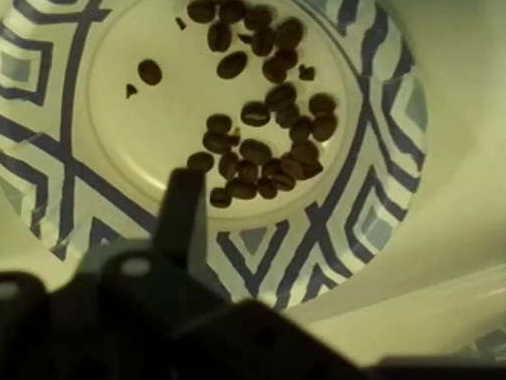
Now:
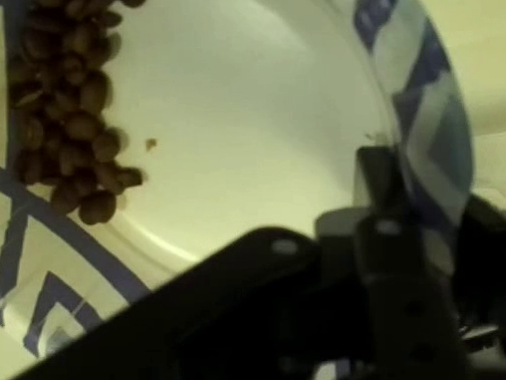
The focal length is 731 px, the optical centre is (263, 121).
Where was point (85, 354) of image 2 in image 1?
on the gripper
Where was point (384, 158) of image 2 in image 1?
on the gripper
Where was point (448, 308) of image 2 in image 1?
on the gripper
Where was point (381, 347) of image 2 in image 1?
on the gripper
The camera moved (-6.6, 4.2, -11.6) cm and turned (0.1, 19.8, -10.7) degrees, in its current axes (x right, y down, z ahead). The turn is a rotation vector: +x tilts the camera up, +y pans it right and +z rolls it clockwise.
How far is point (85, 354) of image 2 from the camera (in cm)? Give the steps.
In image 1: it moves with the camera, so can't triangulate
Depth by eye ≈ 9.4 cm
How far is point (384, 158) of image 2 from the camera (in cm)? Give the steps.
In image 1: it moves with the camera, so can't triangulate
Depth by eye ≈ 15.8 cm
